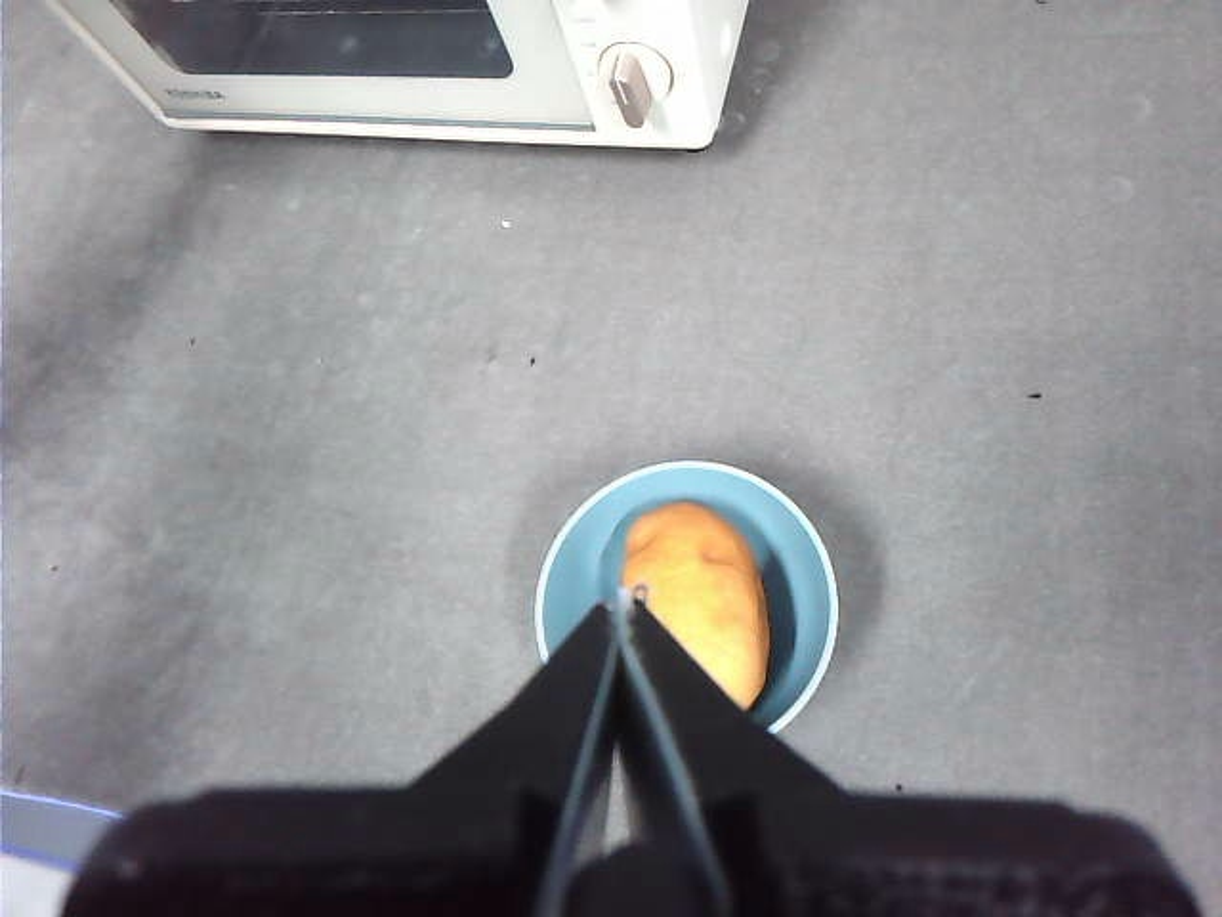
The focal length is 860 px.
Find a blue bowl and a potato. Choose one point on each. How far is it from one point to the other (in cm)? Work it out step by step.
Blue bowl: at (802, 575), depth: about 35.1 cm
Potato: at (697, 598), depth: about 33.3 cm
Gap in the image plane: about 4.5 cm
Depth gap = 35.1 - 33.3 = 1.8 cm
Distance = sqrt(gap in the image plane^2 + depth gap^2) = sqrt(4.5^2 + 1.8^2) = 4.8 cm
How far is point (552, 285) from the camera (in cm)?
47.9
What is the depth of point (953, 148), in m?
0.460
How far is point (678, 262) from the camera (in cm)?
46.8
